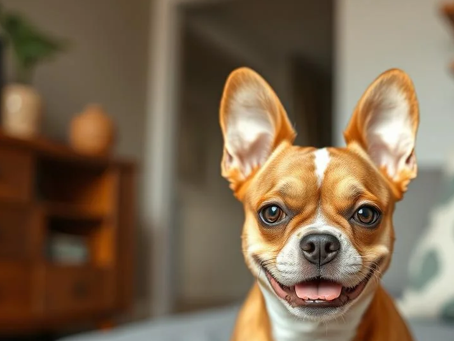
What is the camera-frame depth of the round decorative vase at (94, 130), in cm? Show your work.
Edges: (91, 104), (92, 155)
Physical span across the view ~ 24.0 cm
Span in the image = sqrt((92 - 91)**2 + (155 - 104)**2) = 51 px
Focal length ~ 540 px
Distance = focal length * physical span / span in the image = 540 * 24.0 / 51 = 254.1 cm
